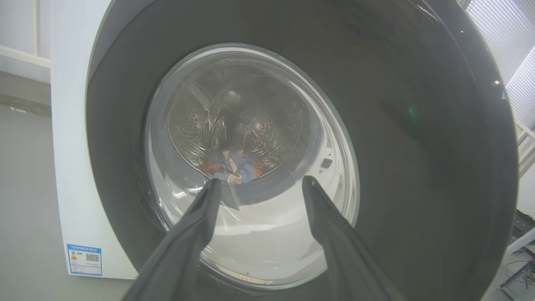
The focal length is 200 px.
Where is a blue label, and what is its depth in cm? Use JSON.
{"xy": [84, 255], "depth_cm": 42.8}
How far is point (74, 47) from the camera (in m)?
0.25
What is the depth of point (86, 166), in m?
0.33
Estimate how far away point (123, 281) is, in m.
0.49
